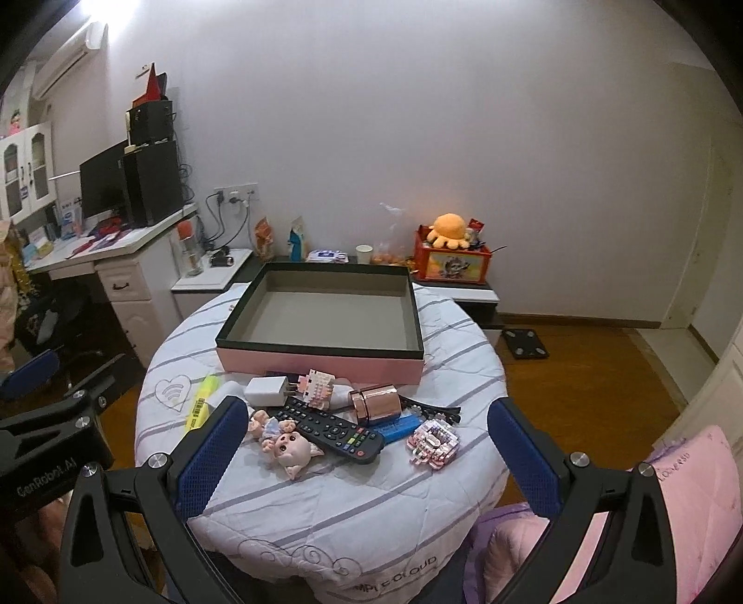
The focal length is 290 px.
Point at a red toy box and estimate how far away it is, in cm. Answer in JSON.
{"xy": [451, 265], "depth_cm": 118.9}
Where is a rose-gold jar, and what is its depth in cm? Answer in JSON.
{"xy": [375, 404], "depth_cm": 30.6}
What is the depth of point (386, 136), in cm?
107.1
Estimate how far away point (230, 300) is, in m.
0.523
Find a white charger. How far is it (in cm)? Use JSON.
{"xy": [266, 390], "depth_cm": 32.2}
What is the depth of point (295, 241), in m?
1.213
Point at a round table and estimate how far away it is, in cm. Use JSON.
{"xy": [353, 502], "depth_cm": 24.3}
